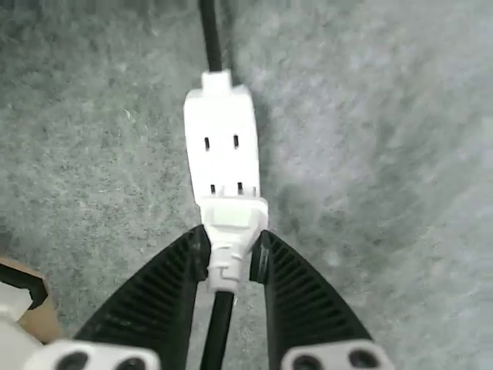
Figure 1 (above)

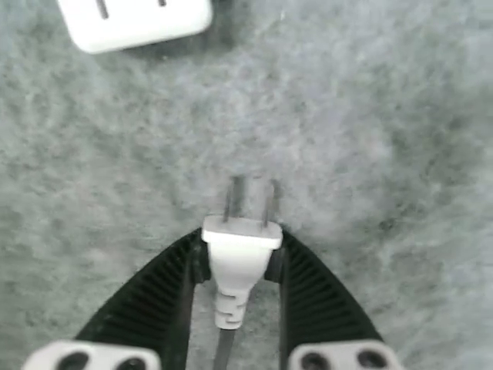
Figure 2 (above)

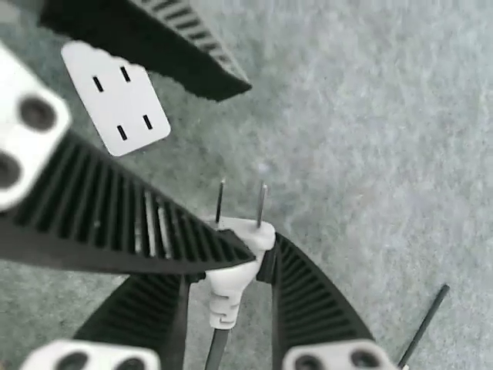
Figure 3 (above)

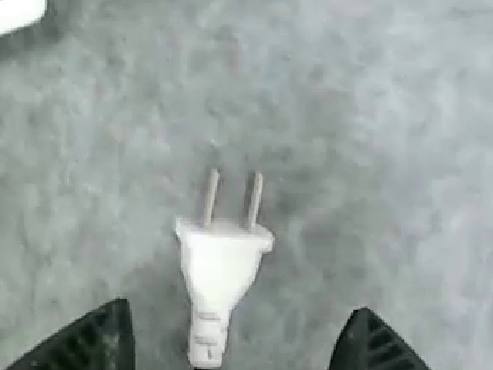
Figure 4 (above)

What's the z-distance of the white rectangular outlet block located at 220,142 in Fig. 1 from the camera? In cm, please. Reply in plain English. The white rectangular outlet block located at 220,142 in Fig. 1 lies at roughly 14.0cm from the camera.
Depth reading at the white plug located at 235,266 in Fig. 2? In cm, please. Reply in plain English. The range from the camera to the white plug located at 235,266 in Fig. 2 is 11.2cm.
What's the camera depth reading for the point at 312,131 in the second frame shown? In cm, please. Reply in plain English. Along the camera's viewing axis, the point at 312,131 in the second frame shown is 10.3cm out.
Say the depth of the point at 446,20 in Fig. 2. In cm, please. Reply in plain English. The point at 446,20 in Fig. 2 has a depth from the camera of 9.0cm.
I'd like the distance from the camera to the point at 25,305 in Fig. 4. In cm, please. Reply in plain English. Seen from the camera, the point at 25,305 in Fig. 4 lies at a depth of 15.2cm.
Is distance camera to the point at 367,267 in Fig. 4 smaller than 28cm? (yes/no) Yes
